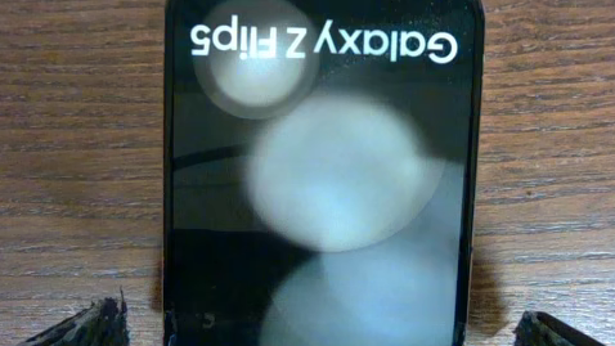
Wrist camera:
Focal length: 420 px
How far must I push the gripper forward so the fingertips line up with the phone at pixel (322,68)? 1.2 inches
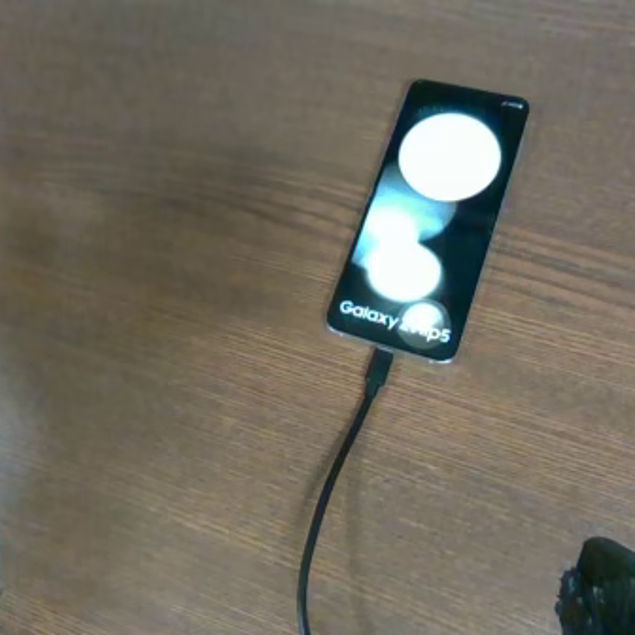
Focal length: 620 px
How far must I push the gripper forward so the fingertips line up with the phone at pixel (422,244)? 10.2 inches
